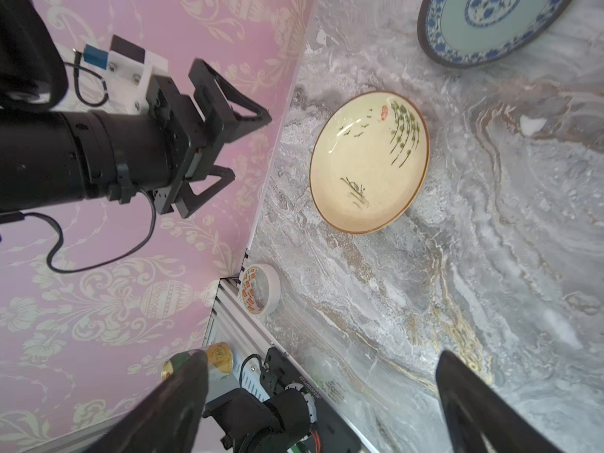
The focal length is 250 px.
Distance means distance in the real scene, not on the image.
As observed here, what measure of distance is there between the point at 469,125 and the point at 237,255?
1.685 feet

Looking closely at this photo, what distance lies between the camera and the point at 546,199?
0.224m

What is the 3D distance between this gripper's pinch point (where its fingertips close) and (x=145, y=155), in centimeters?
18.8

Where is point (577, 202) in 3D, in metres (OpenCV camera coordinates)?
(0.245, -0.020, 0.209)

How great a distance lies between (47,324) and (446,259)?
0.591 m

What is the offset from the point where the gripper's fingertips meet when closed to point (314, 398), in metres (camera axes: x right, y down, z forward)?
(0.013, 0.191, 0.289)

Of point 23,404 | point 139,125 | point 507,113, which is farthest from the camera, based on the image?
point 23,404

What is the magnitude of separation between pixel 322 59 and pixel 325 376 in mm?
486

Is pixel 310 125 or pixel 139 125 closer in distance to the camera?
pixel 139 125

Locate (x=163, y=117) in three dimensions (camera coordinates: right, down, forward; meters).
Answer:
(-0.110, -0.081, 0.209)

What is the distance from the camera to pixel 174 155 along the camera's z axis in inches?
8.29

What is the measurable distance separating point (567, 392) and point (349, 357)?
0.733ft

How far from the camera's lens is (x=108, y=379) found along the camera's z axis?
0.521 m

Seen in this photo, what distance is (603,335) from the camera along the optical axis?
194 millimetres

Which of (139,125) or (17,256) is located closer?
(139,125)

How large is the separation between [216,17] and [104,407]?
0.712 meters

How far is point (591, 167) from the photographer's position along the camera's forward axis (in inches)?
8.04

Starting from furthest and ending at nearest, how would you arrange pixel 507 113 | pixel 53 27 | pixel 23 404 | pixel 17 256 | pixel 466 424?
pixel 23 404 > pixel 17 256 > pixel 53 27 > pixel 507 113 > pixel 466 424

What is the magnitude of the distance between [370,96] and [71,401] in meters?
0.699

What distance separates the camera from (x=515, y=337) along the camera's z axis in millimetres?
233

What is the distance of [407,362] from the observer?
302mm

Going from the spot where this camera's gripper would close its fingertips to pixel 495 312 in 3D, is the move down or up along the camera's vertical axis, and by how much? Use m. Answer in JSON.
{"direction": "down", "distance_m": 0.031}

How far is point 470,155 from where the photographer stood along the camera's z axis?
0.888 feet

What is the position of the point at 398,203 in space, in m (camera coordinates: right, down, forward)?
(0.122, -0.027, 0.310)

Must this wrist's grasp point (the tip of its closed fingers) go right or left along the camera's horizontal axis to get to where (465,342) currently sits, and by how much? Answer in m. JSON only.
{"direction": "right", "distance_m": 0.167}

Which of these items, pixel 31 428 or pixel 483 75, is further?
pixel 31 428

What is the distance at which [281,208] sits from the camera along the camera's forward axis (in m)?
0.483
